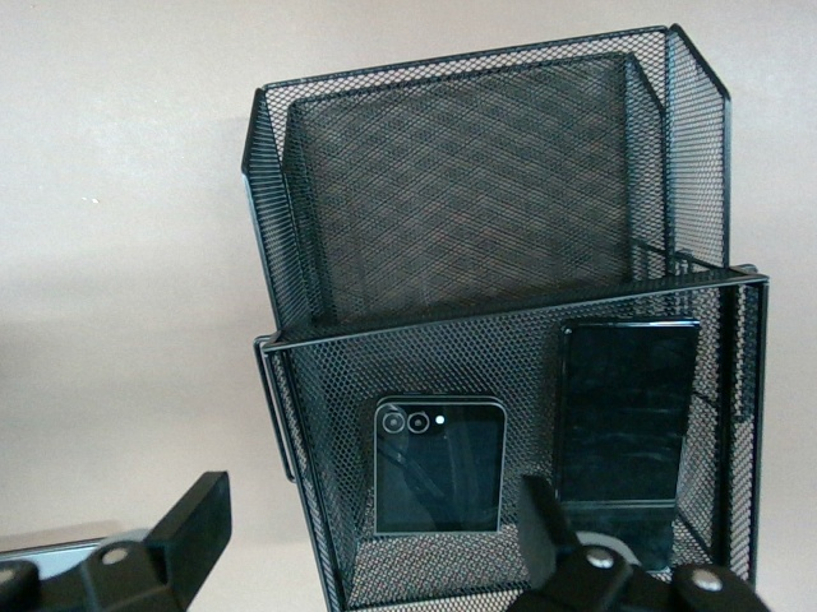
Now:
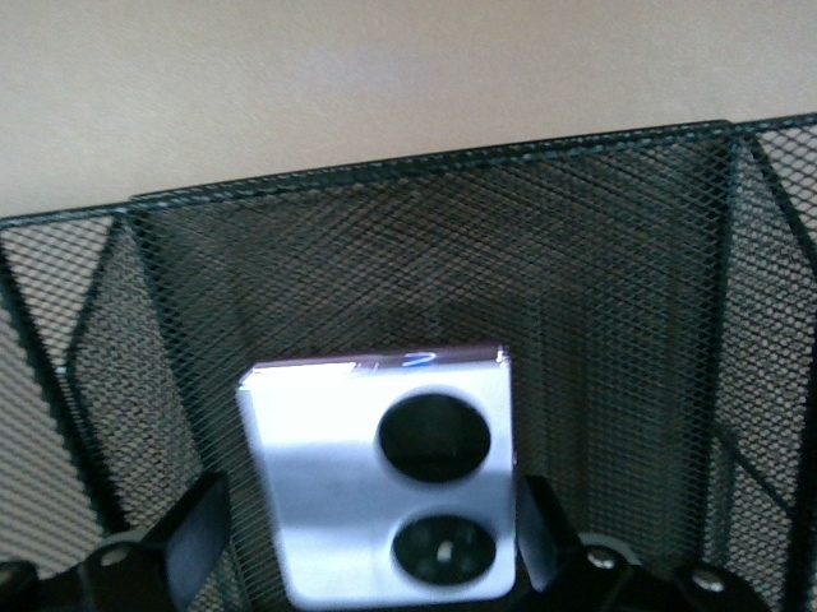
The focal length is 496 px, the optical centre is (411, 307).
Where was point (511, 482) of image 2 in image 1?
on the gripper
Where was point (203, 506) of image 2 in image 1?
on the gripper
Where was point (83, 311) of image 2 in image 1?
[285, 148]
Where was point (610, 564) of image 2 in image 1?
on the gripper
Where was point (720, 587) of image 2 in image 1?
on the gripper
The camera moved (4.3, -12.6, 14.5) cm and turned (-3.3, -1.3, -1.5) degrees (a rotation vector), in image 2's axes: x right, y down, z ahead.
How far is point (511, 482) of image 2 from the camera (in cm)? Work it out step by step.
In image 1: it moves with the camera, so can't triangulate
Estimated depth ≈ 14.2 cm
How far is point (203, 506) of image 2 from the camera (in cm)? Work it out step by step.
In image 1: it moves with the camera, so can't triangulate
Estimated depth ≈ 13.0 cm
